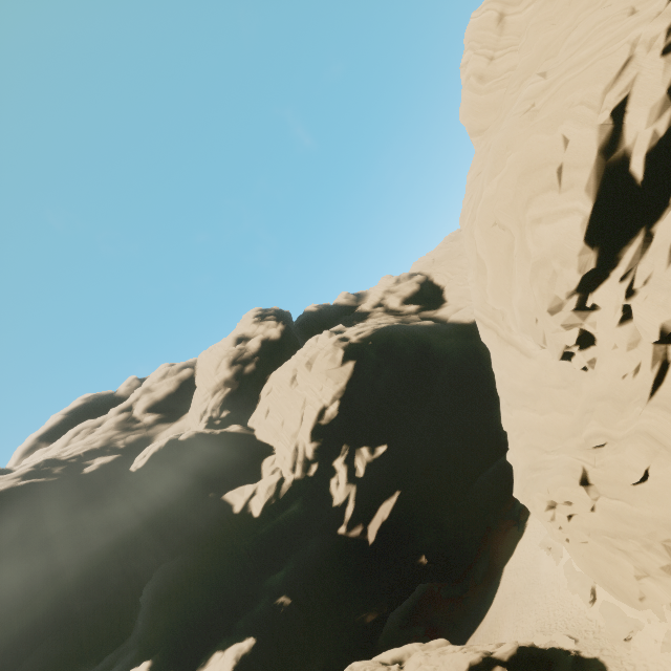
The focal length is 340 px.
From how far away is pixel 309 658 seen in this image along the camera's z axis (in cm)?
3338

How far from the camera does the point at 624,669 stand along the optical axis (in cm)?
1625

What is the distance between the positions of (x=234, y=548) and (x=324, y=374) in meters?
27.1

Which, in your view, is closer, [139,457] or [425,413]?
[425,413]

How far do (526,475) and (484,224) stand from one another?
17.4 metres

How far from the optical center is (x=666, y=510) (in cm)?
1541

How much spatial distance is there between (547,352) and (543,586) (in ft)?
67.1

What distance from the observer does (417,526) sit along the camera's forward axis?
147ft

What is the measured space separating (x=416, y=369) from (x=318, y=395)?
17892mm

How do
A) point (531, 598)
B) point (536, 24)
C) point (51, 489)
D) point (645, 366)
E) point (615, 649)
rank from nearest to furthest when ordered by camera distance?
1. point (645, 366)
2. point (615, 649)
3. point (536, 24)
4. point (531, 598)
5. point (51, 489)

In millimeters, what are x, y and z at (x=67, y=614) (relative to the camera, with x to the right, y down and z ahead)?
(-35406, 36930, 44344)

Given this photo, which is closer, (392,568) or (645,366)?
(645,366)

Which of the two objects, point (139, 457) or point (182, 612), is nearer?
point (182, 612)

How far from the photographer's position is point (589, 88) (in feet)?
45.9

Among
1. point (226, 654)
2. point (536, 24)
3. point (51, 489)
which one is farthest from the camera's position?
point (51, 489)

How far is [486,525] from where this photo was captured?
45375 millimetres

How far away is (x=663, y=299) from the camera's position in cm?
1401

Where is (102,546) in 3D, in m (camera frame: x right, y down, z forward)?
(-34.50, 31.25, 49.62)

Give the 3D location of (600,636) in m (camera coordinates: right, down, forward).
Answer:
(14.73, 16.78, 18.67)

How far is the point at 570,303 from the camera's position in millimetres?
16453

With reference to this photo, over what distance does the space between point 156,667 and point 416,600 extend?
105 feet

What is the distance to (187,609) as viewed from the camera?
126ft

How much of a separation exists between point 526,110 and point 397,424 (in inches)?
1620
